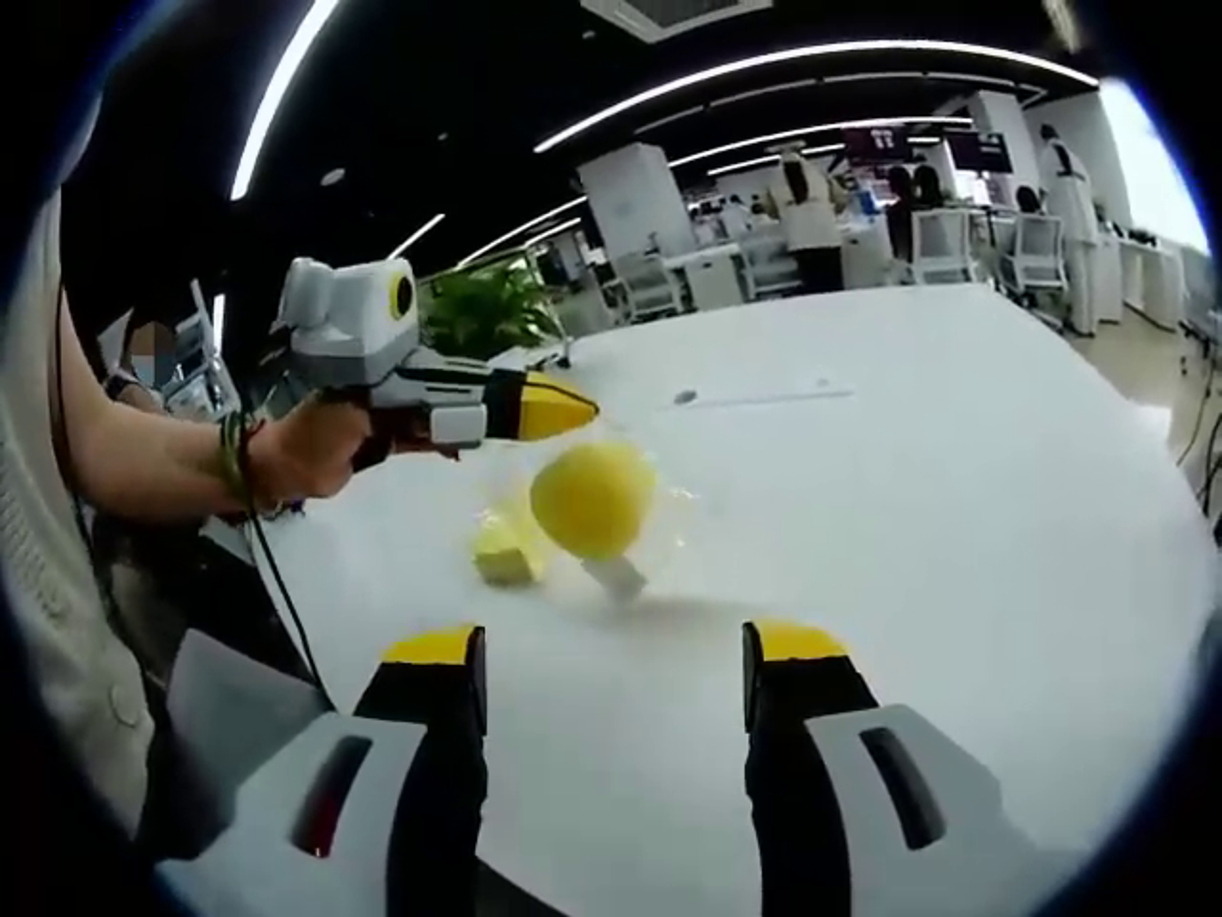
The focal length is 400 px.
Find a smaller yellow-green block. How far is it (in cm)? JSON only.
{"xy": [505, 558], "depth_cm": 35.5}
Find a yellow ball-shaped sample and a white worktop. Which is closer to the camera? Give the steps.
Yellow ball-shaped sample: pixel (592, 497), depth ≈ 25.1 cm
White worktop: pixel (917, 478), depth ≈ 28.8 cm
Compare the depths: 25.1 < 28.8
Closer to the camera: yellow ball-shaped sample
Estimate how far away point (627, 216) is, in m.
5.058
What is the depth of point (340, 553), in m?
0.570
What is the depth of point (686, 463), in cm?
45.4
